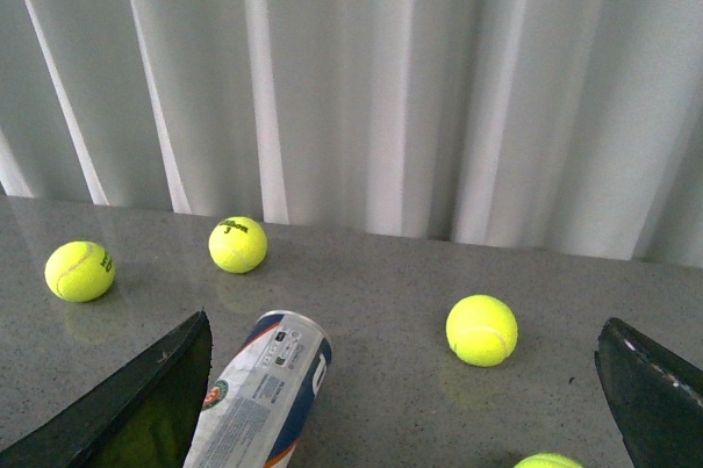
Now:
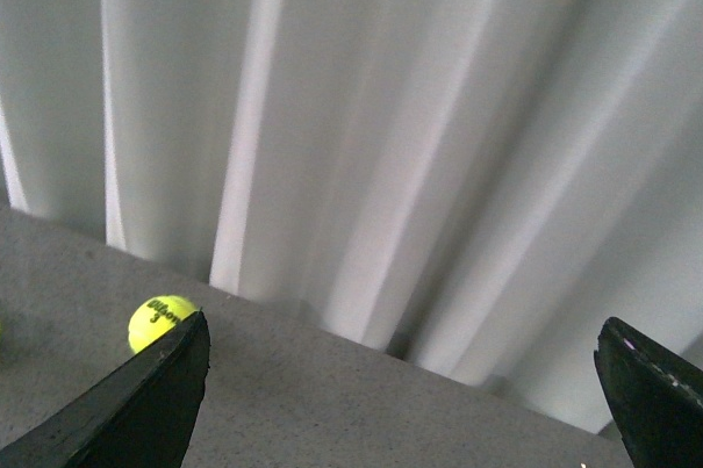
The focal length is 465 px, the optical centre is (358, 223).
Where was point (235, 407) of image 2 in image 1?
[308, 289]
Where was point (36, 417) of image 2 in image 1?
[158, 317]
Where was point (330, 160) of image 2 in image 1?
[334, 75]
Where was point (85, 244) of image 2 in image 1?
[158, 215]
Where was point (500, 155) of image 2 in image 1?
[467, 24]
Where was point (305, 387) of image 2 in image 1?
[362, 269]
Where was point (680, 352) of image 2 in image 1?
[676, 157]
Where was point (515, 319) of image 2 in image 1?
[523, 167]
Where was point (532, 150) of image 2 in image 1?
[490, 9]
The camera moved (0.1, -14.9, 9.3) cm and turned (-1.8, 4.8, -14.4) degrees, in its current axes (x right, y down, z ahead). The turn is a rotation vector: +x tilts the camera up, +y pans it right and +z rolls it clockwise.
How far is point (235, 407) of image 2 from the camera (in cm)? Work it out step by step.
Same point in image 1: (308, 289)
Lens distortion: small
Without the rotation = (308, 289) rotated by (1.8, -4.8, 14.4) degrees = (256, 256)
Shift in y = 256 − 407 = -151 px
Pixels from centre = 256 − 223 = 33 px
Depth = (focal length × move down − pixels from centre × move ahead) ÷ shift = (465 × (-14.9) − 33 × 9.3) ÷ (-151) = (-6928.5 − 306.9) ÷ (-151) = -7235.4 ÷ (-151) = 47.9 cm
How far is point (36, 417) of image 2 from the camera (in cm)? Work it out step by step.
Same point in image 1: (158, 317)
Lens distortion: small
Without the rotation = (158, 317) rotated by (1.8, -4.8, 14.4) degrees = (95, 246)
Shift in y = 246 − 417 = -171 px
Pixels from centre = 246 − 223 = 23 px
Depth = (focal length × move down − pixels from centre × move ahead) ÷ shift = (465 × (-14.9) − 23 × 9.3) ÷ (-171) = (-6928.5 − 213.9) ÷ (-171) = -7142.4 ÷ (-171) = 41.8 cm
